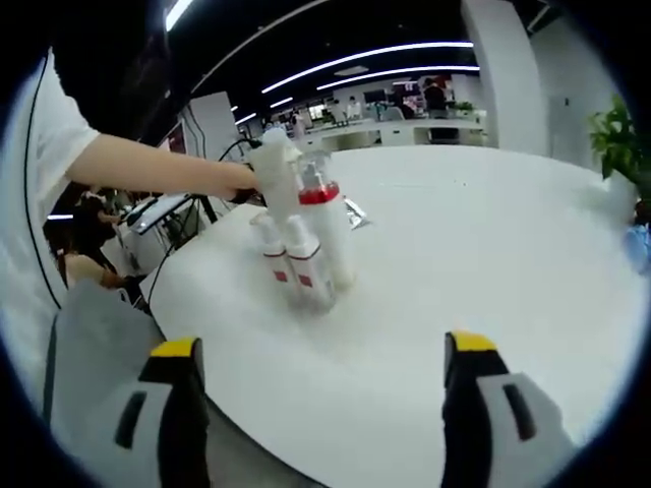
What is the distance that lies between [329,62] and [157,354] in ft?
17.151

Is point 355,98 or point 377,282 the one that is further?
point 355,98

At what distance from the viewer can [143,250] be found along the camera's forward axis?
50.57 inches

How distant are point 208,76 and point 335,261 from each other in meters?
4.346

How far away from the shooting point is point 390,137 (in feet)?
6.809

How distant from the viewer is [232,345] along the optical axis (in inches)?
8.88

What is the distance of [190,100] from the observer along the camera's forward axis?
3011mm

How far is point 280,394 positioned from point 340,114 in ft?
18.430

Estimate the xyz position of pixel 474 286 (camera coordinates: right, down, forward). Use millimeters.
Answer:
(181, 52, 206)

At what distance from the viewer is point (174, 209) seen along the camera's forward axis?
538 millimetres

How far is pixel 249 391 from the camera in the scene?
168 millimetres

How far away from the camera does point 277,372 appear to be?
186 mm

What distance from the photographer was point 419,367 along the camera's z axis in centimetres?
15.4

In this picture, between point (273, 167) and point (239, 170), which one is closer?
point (273, 167)

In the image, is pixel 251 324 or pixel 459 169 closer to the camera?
pixel 251 324

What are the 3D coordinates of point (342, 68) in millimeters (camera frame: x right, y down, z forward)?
(448, -4175, 3830)

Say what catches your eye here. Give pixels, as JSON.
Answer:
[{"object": "red band", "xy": [320, 194]}]

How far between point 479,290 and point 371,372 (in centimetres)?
15.7
